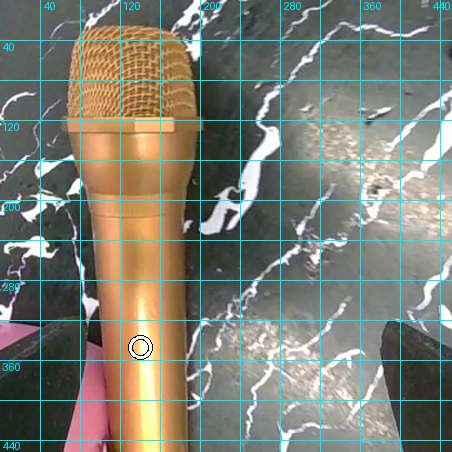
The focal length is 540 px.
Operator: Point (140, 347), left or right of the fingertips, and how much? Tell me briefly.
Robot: Measured left/right from the fingertips, point (140, 347) sits 4 centimetres left.
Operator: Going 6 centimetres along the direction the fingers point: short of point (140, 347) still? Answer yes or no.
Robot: No.
